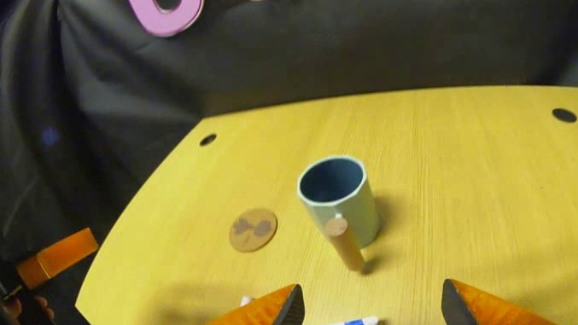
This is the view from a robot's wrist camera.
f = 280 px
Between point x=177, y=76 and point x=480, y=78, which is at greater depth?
point x=177, y=76
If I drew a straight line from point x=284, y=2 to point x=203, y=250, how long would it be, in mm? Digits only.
566
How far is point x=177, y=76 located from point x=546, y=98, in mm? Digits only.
942
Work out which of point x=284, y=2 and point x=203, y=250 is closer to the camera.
point x=203, y=250
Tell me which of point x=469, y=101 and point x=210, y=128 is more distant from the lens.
point x=210, y=128
